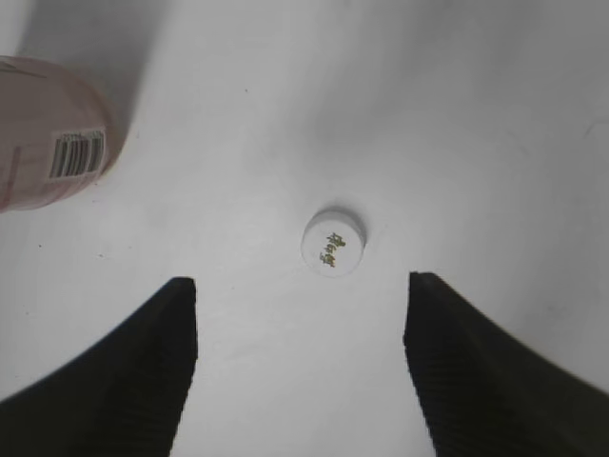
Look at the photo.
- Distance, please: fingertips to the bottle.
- Around 113 mm.
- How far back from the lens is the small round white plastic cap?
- Around 191 mm.
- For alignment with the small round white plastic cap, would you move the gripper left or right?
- Right.
